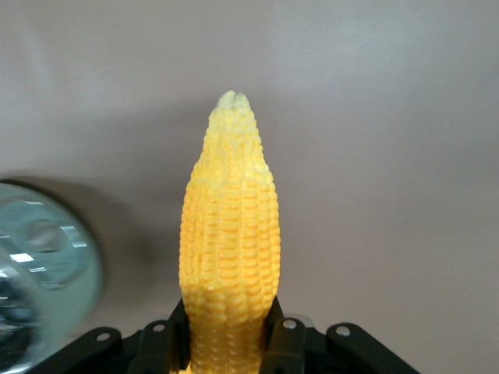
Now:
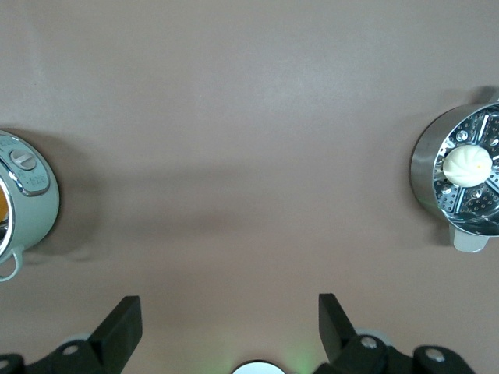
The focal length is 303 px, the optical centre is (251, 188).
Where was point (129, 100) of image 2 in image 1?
[183, 127]
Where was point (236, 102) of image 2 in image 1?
[348, 120]
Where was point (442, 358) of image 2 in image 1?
on the gripper
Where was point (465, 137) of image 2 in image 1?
out of view
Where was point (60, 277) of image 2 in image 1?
hidden
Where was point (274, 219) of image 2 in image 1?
[394, 277]
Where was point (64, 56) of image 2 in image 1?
[82, 68]
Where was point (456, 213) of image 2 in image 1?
out of view
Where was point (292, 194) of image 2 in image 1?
[425, 245]
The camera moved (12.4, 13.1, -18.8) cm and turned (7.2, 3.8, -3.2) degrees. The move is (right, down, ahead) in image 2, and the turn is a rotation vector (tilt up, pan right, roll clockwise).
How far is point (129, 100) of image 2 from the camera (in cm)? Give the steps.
Match in image 1: (183, 127)
Lens distortion: small
With the camera's turn undone = (183, 127) rotated by (-7.2, -3.8, 3.2) degrees = (165, 161)
Parallax in y = 161 - 100 = 61 px
Pixels from centre = 161 - 188 = -27 px
Depth = (focal length × move down - pixels from centre × move ahead) / parallax = (303 × 13.1 - (-27) × (-18.8)) / 61 = (3969.3 - 507.6) / 61 = 3461.7 / 61 = 56.7 cm
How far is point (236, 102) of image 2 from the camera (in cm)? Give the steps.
Match in image 1: (348, 120)
Lens distortion: small
With the camera's turn undone = (348, 120) rotated by (-7.2, -3.8, 3.2) degrees = (327, 165)
Parallax in x = 327 - 236 = 91 px
Pixels from centre = 327 - 251 = 76 px
Depth = (focal length × move right - pixels from centre × move ahead) / parallax = (303 × 12.4 - 76 × (-18.8)) / 91 = (3757.2 - (-1428.8)) / 91 = 5186 / 91 = 57.0 cm
